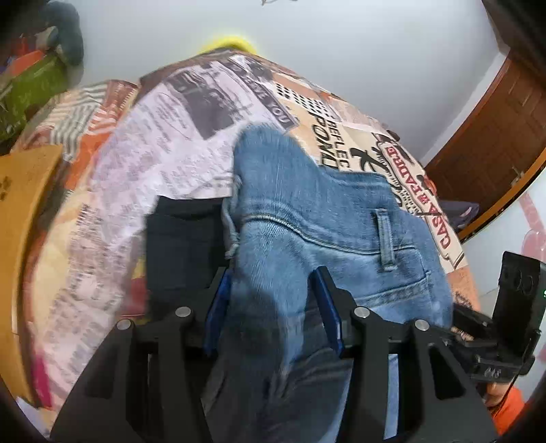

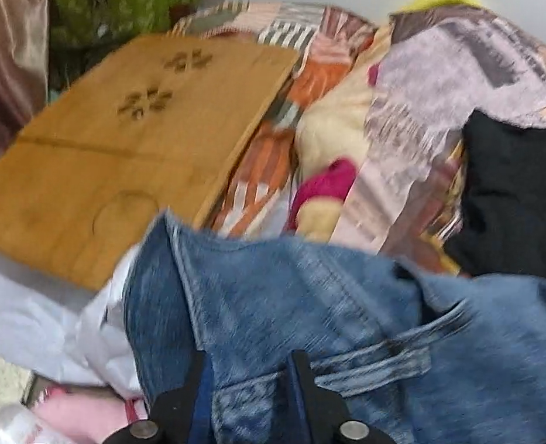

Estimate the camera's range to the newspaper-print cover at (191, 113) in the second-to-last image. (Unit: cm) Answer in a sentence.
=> The newspaper-print cover at (191, 113) in the second-to-last image is at a depth of 24.7 centimeters.
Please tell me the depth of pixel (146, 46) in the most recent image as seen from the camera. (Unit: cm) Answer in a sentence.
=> Seen from the camera, pixel (146, 46) in the most recent image lies at a depth of 59.5 centimeters.
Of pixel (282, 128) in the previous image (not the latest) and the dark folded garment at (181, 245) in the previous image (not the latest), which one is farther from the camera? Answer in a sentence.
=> Depth comparison of the dark folded garment at (181, 245) in the previous image (not the latest) and pixel (282, 128) in the previous image (not the latest): the farther is pixel (282, 128) in the previous image (not the latest).
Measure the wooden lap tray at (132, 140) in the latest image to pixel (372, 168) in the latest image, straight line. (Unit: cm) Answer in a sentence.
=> Measured in 3D, the distance from the wooden lap tray at (132, 140) in the latest image to pixel (372, 168) in the latest image is 27.8 centimeters.
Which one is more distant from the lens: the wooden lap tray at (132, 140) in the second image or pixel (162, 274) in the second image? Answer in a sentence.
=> Looking at the wooden lap tray at (132, 140) in the second image and pixel (162, 274) in the second image, the one further back is the wooden lap tray at (132, 140) in the second image.
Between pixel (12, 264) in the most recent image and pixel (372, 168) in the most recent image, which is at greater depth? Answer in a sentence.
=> Of pixel (12, 264) in the most recent image and pixel (372, 168) in the most recent image, the one sitting further away is pixel (12, 264) in the most recent image.
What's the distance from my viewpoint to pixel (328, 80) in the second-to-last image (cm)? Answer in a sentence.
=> Relative to the camera, pixel (328, 80) in the second-to-last image sits at a depth of 105.7 centimeters.
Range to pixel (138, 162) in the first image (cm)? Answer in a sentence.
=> Pixel (138, 162) in the first image has a depth from the camera of 20.5 centimeters.
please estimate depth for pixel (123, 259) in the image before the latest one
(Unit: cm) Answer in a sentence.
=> The camera's distance to pixel (123, 259) in the image before the latest one comes out to 16.5 centimeters.
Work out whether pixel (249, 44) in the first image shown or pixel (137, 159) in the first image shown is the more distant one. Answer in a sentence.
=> Between pixel (137, 159) in the first image shown and pixel (249, 44) in the first image shown, the one that lies farther from the camera is pixel (249, 44) in the first image shown.
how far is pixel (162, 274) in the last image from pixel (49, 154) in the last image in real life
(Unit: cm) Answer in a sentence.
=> The 3D distance between pixel (49, 154) in the last image and pixel (162, 274) in the last image comes to 35.7 centimeters.
